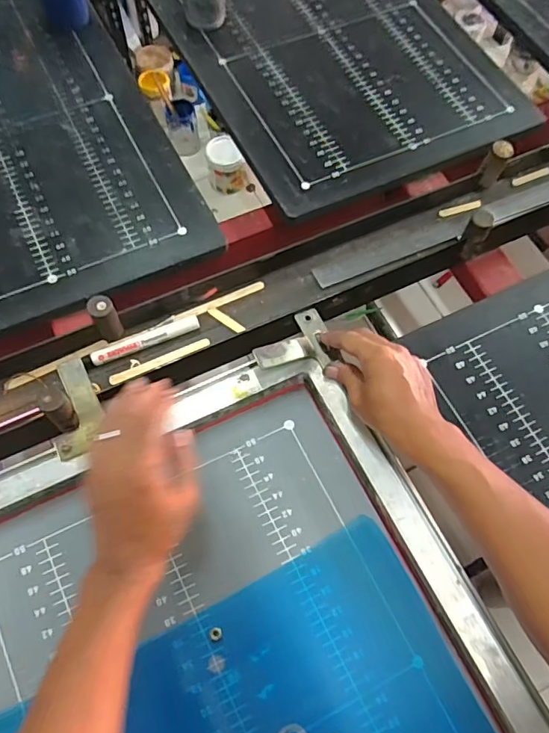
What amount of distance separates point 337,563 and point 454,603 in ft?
0.35

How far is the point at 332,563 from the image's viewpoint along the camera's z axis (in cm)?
43.8

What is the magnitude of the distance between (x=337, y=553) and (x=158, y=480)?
0.19 metres

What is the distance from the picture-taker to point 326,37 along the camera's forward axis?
2.629 feet

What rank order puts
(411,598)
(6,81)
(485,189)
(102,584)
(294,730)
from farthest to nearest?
1. (6,81)
2. (485,189)
3. (411,598)
4. (294,730)
5. (102,584)

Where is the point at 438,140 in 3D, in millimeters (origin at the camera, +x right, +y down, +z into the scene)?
(222, -296, 709)

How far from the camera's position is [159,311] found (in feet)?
1.78

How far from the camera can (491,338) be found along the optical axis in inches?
21.84

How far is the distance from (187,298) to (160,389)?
0.522 ft

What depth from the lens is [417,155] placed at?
69.6 cm

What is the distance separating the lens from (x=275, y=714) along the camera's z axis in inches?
14.94

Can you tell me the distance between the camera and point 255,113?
28.13 inches

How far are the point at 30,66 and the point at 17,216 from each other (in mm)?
269

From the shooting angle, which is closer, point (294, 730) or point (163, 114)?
point (294, 730)

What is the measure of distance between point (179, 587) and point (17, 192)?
517 millimetres

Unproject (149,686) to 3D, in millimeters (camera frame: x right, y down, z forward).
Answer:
(-106, 272, 380)

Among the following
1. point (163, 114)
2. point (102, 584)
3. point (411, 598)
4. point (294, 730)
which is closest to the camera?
point (102, 584)

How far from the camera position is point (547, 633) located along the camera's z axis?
0.33 meters

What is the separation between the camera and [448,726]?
1.238 feet

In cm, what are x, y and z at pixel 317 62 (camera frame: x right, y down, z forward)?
(6.2, -42.9, 77.6)

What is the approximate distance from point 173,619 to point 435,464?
26.7cm

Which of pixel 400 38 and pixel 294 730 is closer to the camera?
pixel 294 730

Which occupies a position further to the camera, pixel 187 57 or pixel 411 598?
pixel 187 57
